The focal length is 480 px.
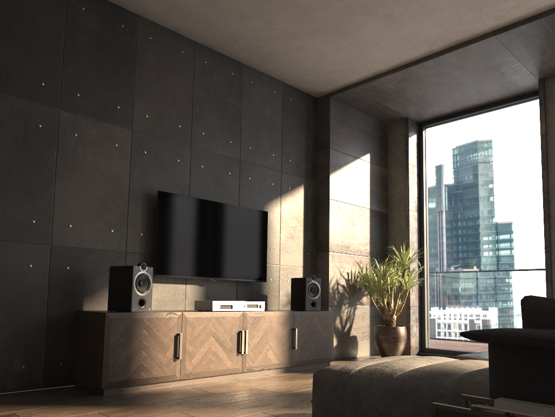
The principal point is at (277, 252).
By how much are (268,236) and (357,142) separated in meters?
1.83

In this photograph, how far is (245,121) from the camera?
16.0ft

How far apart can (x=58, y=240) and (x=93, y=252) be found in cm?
27

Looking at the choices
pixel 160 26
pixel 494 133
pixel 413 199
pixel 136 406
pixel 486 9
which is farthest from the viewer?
pixel 413 199

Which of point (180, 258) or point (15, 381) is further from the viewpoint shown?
point (180, 258)

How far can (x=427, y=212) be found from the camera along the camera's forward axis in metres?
6.16

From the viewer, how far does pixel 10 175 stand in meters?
3.32

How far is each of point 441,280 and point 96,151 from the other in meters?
4.25

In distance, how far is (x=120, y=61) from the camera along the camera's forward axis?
12.9ft

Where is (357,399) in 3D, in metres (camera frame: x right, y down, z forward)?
(0.35, 0.63, 2.06)

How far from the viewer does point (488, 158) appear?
18.5 feet

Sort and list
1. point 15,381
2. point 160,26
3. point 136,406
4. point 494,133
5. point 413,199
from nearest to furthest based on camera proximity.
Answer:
point 136,406 < point 15,381 < point 160,26 < point 494,133 < point 413,199

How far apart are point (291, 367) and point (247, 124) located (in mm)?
2454

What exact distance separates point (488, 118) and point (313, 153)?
214 centimetres

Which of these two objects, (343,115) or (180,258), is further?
(343,115)

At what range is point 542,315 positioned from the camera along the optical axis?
5.10 ft

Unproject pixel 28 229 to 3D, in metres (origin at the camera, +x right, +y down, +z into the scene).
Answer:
(-1.76, -0.16, 3.38)

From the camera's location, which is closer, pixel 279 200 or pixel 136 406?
pixel 136 406

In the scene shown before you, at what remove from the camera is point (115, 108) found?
3.89m

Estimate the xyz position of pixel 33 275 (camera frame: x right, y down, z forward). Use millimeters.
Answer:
(-1726, 159, 3383)

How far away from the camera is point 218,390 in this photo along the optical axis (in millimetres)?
3443

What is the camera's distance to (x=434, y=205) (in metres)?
6.10

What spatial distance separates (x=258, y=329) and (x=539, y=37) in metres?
3.57
